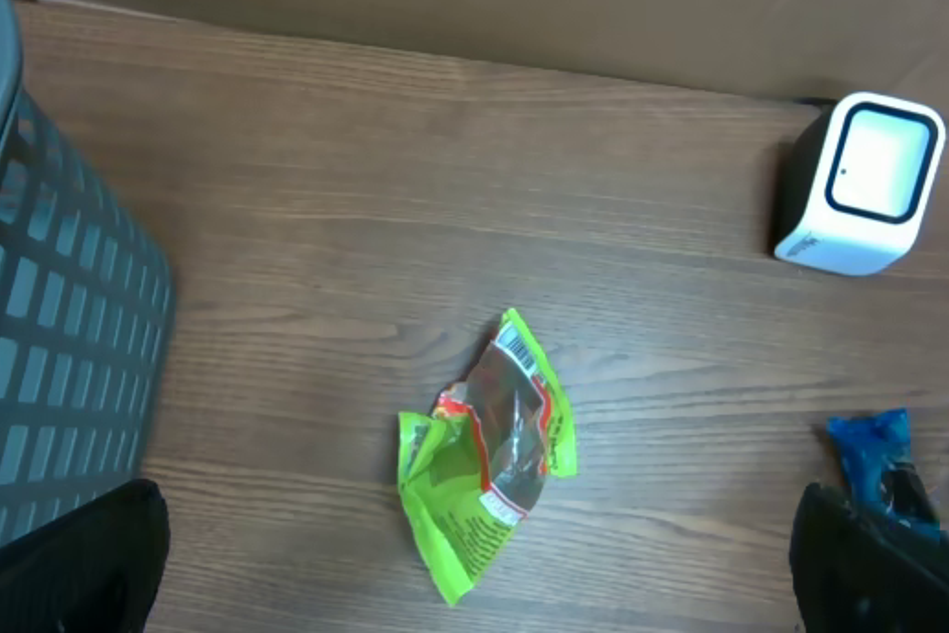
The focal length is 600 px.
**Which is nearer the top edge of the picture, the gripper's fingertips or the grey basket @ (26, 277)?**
the grey basket @ (26, 277)

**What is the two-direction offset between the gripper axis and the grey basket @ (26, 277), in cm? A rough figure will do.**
left by 21 cm, down by 4 cm

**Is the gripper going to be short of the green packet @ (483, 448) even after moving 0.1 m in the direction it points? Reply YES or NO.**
YES

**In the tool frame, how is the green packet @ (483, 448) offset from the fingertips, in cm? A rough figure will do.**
right by 1 cm, down by 19 cm, forward by 25 cm

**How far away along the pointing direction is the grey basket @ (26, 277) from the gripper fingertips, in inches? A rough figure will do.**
7 in

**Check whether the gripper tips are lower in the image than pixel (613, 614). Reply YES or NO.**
NO

